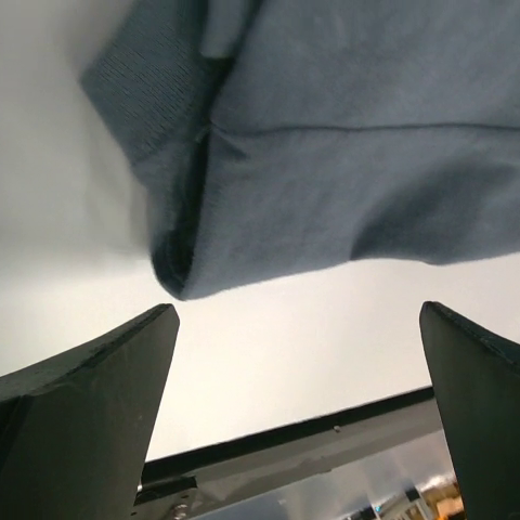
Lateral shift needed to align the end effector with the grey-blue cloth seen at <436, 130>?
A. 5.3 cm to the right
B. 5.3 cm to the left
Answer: A
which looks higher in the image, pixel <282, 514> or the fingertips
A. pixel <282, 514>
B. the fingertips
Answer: B
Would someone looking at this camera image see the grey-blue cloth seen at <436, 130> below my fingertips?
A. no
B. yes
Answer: A
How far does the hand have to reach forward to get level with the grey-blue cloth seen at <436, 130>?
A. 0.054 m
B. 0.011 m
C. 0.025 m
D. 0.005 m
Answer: A
